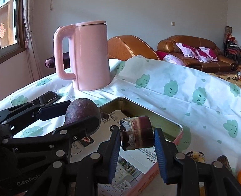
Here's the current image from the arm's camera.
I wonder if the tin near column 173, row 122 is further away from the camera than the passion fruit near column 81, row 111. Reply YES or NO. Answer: YES
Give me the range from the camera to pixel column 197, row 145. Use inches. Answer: about 7.7 inches
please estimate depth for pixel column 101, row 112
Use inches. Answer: about 10.0 inches
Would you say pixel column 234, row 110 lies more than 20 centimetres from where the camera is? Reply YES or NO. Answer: YES
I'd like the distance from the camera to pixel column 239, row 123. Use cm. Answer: about 21.4 centimetres
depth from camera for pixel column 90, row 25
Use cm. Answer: about 31.5 centimetres
